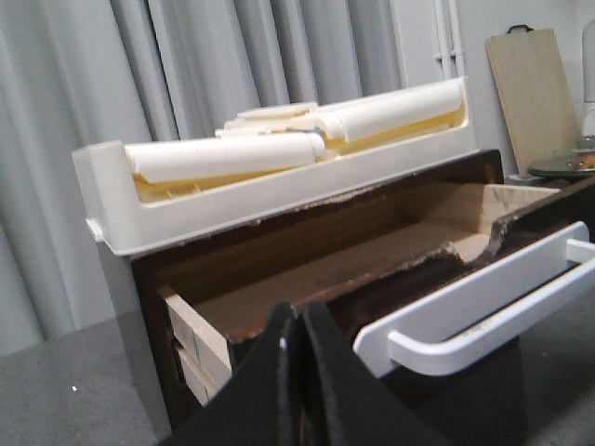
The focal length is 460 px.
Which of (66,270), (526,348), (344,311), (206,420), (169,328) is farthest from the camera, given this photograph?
(66,270)

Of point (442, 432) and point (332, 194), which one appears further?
point (442, 432)

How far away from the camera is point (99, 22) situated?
2.460 ft

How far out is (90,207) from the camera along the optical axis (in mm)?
376

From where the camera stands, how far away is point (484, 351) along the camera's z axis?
217 millimetres

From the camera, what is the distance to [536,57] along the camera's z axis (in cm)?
137.4

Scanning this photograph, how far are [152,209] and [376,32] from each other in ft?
3.08

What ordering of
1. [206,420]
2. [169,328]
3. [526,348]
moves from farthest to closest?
[526,348], [169,328], [206,420]

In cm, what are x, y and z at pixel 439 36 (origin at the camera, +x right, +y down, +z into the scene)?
(35.6, -42.3, 116.3)

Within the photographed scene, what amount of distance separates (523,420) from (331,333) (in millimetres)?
367

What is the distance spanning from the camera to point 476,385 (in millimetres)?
429

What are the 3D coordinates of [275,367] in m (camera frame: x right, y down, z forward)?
(-0.004, 0.029, 0.081)

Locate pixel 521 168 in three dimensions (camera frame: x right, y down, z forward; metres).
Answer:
(0.619, -0.099, 1.281)

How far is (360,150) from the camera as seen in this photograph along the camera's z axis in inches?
14.61

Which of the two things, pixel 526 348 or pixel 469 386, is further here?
pixel 526 348

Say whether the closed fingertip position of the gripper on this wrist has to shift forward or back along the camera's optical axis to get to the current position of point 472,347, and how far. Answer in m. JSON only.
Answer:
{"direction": "forward", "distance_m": 0.096}

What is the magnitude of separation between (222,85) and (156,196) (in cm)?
61.8

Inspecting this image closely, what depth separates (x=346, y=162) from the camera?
35.9cm

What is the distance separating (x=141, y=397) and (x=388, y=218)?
12.80 inches

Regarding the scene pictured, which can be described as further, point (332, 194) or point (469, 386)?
point (469, 386)

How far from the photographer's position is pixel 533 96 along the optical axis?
135.7cm

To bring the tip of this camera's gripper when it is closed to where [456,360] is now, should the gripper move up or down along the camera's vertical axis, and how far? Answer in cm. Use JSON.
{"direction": "down", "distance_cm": 3.7}

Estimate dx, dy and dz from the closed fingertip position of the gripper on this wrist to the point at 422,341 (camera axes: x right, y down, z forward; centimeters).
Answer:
(6.5, 3.8, 12.1)

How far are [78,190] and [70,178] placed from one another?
0.076 ft

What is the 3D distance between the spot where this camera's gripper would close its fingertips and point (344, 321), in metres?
0.11

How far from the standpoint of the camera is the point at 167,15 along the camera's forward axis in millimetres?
809

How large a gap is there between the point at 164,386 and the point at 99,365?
374mm
